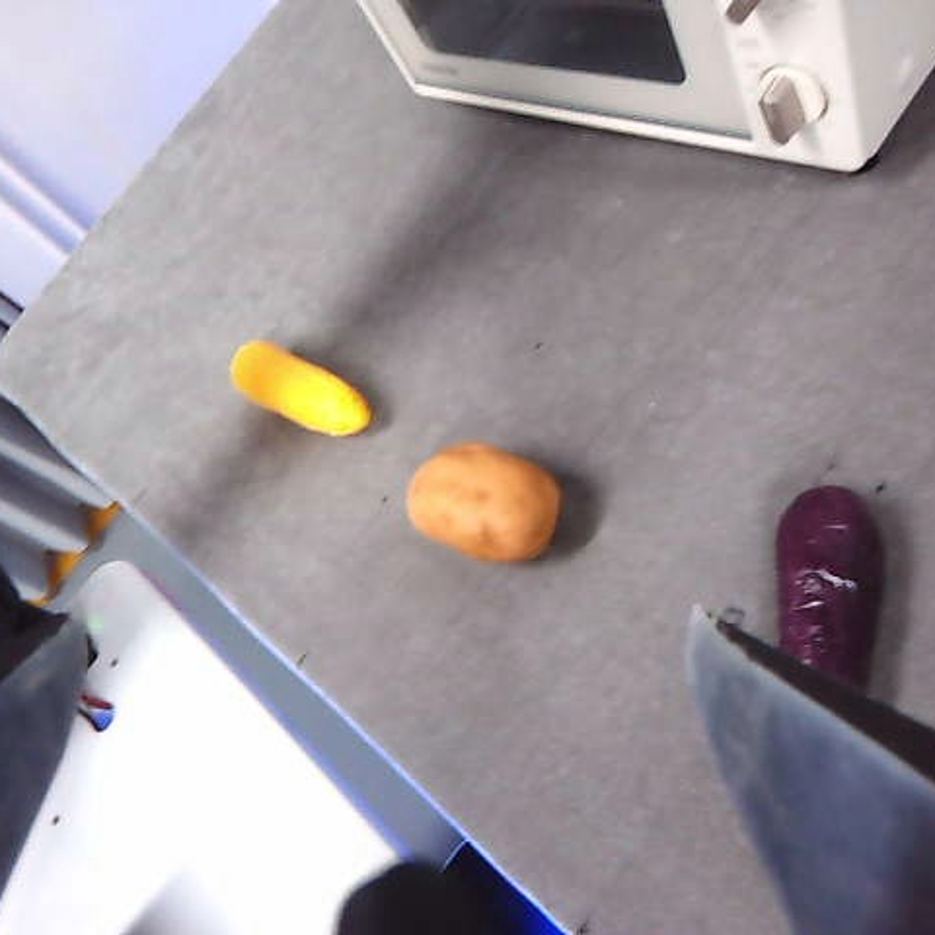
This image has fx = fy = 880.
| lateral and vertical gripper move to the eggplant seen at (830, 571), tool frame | 0.19 m right, then 0.11 m down |
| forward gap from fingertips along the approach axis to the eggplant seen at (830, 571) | 0.22 m |
